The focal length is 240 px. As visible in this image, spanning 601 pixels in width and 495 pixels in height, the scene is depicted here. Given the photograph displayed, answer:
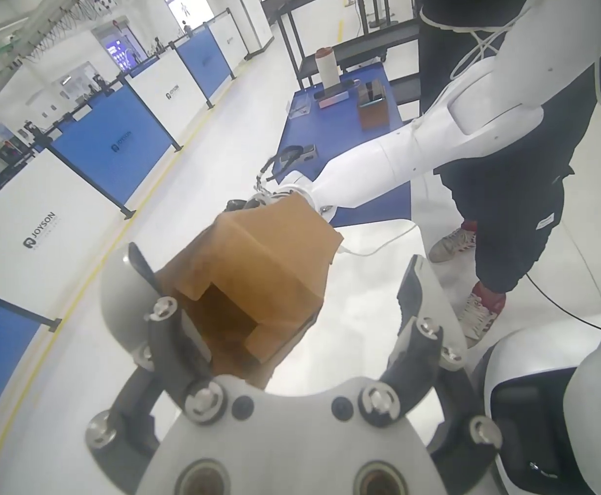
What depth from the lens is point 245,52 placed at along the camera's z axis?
5.429 meters

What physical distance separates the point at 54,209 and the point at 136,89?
2.016 m

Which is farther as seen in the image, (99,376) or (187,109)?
(187,109)

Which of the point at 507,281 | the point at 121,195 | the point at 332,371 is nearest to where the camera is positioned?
the point at 332,371

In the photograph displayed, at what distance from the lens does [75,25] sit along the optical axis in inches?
130.71

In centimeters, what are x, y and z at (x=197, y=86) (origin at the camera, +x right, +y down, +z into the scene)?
(-185.7, -290.7, 405.8)

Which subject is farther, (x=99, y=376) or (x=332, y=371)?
(x=99, y=376)

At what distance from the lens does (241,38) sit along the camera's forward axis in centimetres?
528.0

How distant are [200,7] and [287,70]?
289.0 cm

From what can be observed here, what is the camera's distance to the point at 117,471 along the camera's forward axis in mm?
54

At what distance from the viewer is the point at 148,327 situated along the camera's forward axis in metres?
0.075

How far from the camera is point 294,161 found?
2.359ft

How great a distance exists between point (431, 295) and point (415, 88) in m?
1.799

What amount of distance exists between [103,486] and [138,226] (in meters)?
2.395

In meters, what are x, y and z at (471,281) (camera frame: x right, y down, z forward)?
(0.819, 0.162, 1.111)

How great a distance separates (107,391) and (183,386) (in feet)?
7.010

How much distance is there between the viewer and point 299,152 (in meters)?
0.712

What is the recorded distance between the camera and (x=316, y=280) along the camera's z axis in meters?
0.147

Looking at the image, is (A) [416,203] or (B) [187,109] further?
(B) [187,109]

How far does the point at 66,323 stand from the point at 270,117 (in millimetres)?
3322

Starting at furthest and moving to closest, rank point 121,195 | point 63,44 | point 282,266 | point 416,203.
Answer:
point 63,44
point 121,195
point 416,203
point 282,266

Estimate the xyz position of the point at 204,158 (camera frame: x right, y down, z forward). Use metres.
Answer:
(-1.310, -1.213, 3.139)

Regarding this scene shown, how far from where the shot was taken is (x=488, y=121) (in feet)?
0.983
